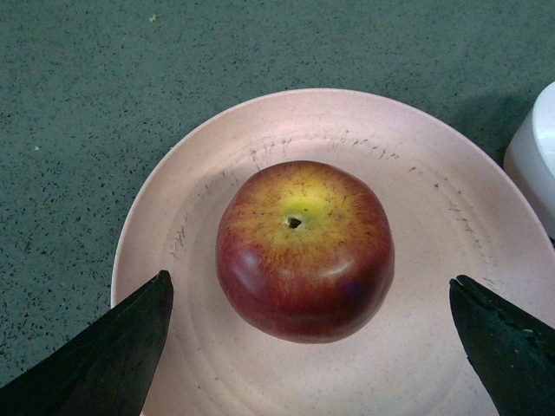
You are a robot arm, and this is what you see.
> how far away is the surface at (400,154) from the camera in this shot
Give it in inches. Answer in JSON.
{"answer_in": 8.8}
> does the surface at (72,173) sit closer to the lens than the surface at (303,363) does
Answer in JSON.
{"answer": false}
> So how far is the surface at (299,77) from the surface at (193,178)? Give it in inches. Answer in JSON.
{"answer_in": 4.8}
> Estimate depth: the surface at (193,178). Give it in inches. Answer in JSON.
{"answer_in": 7.9}
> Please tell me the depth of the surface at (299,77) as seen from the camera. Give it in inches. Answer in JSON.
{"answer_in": 10.3}
